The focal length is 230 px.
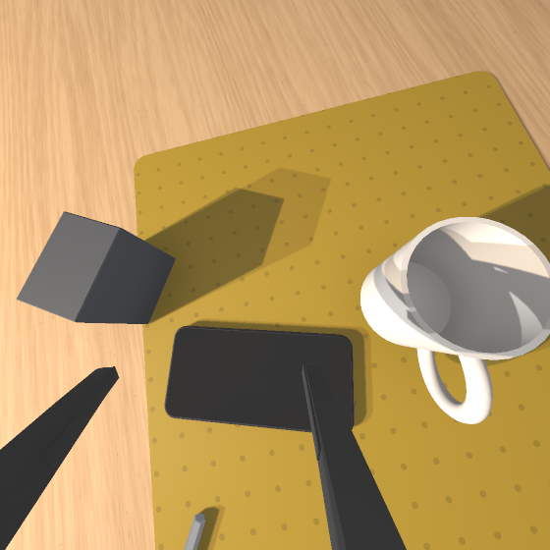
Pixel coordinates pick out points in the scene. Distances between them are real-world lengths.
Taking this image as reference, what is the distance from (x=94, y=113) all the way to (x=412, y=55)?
36.6 centimetres

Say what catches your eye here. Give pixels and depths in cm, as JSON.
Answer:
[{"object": "mug", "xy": [462, 302], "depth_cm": 16.7}, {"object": "block", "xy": [97, 274], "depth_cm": 14.2}, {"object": "phone", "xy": [254, 375], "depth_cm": 17.7}]

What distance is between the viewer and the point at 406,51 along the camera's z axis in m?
0.25

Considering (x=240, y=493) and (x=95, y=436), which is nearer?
(x=240, y=493)

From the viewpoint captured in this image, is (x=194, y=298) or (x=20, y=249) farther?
(x=20, y=249)

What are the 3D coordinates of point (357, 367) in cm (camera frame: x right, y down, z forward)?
(6.5, 7.3, 17.8)

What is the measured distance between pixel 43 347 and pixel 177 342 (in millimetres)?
135

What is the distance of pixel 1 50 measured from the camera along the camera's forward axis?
31.5 centimetres

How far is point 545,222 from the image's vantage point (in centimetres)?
18.9

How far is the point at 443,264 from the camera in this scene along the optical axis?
6.68 inches

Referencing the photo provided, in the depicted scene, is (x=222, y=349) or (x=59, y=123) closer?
(x=222, y=349)

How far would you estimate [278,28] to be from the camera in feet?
0.89

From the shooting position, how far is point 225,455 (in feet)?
0.57

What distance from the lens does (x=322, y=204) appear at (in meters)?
0.21

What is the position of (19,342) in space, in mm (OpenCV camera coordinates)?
(-241, 63, 214)

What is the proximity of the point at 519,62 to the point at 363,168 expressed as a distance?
19.7 centimetres

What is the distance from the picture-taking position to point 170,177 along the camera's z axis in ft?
0.78

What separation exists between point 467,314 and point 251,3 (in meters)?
0.42
